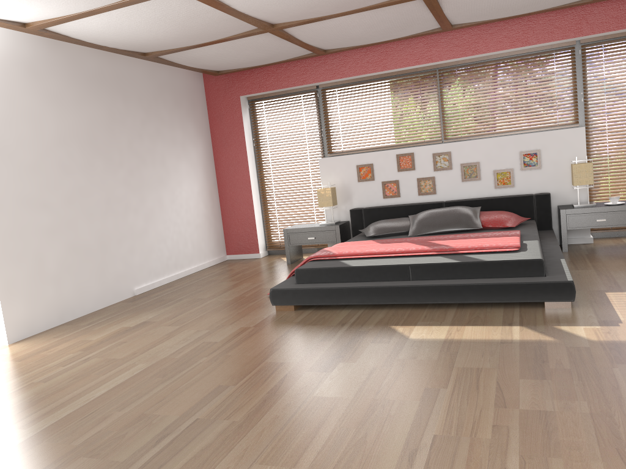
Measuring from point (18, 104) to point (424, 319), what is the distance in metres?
3.63

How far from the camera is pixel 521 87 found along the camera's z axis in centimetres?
590

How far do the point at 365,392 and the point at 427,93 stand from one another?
15.0 feet

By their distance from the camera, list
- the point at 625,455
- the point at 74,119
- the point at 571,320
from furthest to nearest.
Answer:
the point at 74,119 → the point at 571,320 → the point at 625,455

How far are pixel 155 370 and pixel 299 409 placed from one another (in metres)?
1.15

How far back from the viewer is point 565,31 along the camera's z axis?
552 cm

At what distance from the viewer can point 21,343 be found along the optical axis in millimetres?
4198

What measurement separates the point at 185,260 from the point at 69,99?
227cm

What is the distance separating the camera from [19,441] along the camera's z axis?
248 centimetres

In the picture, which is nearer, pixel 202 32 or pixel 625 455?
pixel 625 455

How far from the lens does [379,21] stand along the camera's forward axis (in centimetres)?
490

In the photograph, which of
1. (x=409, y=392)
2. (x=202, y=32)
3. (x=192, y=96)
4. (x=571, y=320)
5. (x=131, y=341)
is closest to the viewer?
(x=409, y=392)

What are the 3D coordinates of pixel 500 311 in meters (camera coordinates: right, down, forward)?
(1.26, 0.52, 3.63)

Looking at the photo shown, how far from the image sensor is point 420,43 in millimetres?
6029

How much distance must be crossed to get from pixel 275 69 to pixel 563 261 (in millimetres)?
4160

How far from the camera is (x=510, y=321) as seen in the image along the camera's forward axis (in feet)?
11.2

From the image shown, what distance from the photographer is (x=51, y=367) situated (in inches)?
139

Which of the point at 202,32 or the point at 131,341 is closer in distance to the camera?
the point at 131,341

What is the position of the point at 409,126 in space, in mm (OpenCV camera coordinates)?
(1145, -1283, 6447)

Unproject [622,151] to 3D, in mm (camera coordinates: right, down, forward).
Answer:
(3225, -863, 5646)

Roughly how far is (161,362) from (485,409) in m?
1.99

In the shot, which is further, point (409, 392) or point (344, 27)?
point (344, 27)

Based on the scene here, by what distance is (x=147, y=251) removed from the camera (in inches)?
229
